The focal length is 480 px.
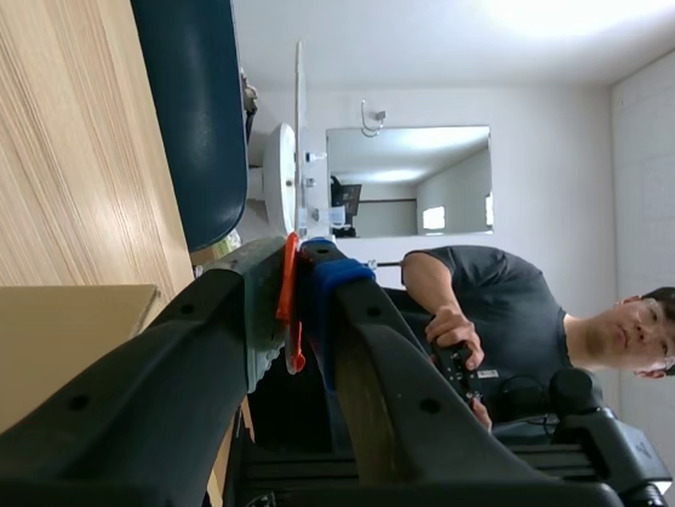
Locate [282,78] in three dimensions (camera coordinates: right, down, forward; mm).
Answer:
(-290, -932, 2503)

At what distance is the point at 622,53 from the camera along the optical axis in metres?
2.230

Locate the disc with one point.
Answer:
[301, 138]

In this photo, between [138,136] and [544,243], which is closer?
[138,136]

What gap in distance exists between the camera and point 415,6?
182.1cm

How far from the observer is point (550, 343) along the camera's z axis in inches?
42.13

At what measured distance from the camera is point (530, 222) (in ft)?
8.722

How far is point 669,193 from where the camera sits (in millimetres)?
2222

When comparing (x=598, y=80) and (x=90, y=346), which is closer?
(x=90, y=346)

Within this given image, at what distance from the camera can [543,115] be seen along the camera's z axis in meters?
2.641

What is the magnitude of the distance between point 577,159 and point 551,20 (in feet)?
3.168

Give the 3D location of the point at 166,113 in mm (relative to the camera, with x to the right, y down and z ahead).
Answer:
(-187, -153, 515)

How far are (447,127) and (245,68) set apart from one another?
1.139m

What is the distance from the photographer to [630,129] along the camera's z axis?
246.9 centimetres

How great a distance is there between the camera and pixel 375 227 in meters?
2.879

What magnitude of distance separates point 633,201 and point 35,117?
281.7 centimetres

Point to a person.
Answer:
(516, 322)

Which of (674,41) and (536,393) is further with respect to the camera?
(674,41)

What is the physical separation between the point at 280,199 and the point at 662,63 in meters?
1.949
